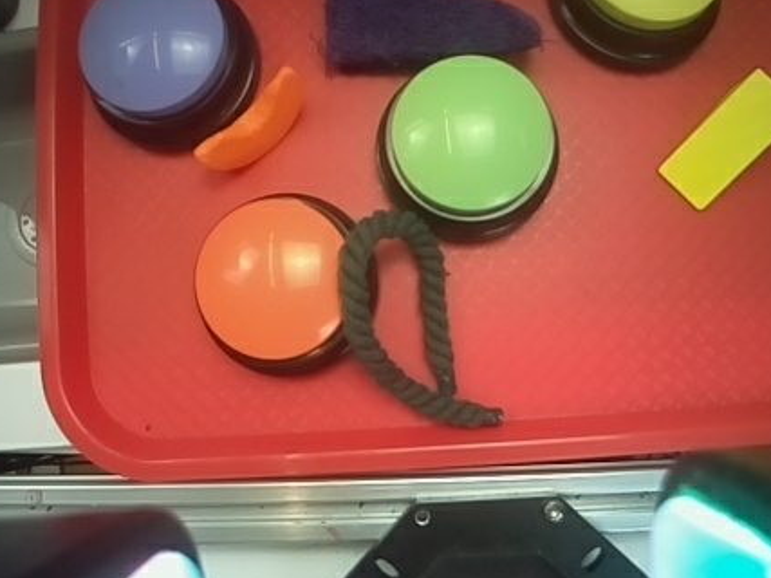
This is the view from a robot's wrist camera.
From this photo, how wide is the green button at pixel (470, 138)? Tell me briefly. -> The green button at pixel (470, 138) has a width of 7.8 centimetres.
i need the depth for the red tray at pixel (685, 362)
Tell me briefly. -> From the lens, the red tray at pixel (685, 362) is about 29.0 centimetres away.
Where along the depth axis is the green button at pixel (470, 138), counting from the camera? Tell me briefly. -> The green button at pixel (470, 138) lies at roughly 25.8 centimetres from the camera.
